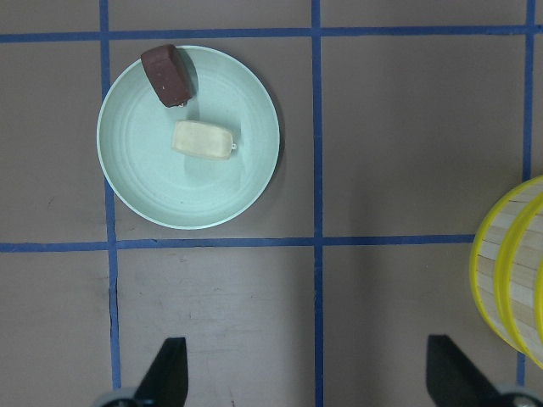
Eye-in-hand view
Distance from the jaw tips to the plate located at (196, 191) along the approach axis in m?
Answer: 0.299 m
Hey, is the hand aimed at the plate to within about 0.05 m?
Answer: No
